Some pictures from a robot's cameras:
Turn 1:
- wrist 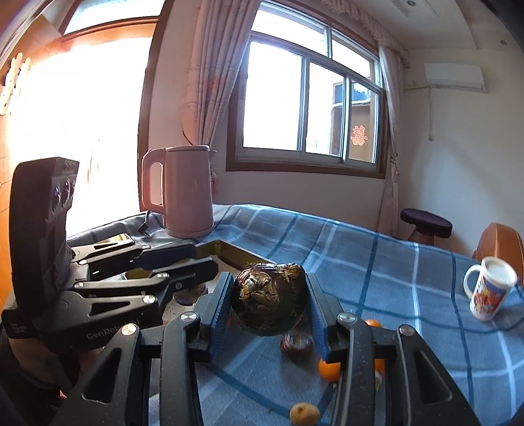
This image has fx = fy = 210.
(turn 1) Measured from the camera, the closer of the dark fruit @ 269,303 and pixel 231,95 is the dark fruit @ 269,303.
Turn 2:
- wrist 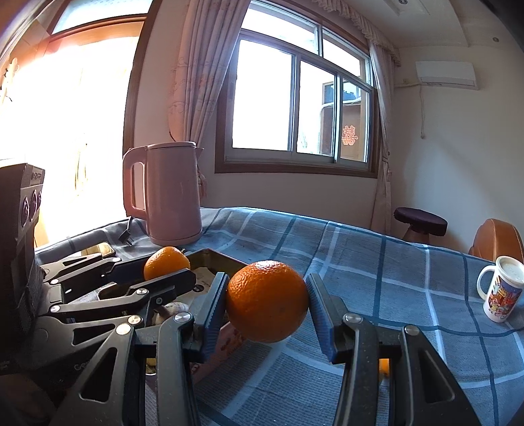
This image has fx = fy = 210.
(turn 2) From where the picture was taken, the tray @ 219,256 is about 1 foot away.
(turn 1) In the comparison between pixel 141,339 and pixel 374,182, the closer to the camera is pixel 141,339.
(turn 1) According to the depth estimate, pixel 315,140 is 5 feet from the camera.
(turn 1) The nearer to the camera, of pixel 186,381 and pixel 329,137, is pixel 186,381.
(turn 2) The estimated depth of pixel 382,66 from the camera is 5 feet.
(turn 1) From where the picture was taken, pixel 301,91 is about 5 feet away.
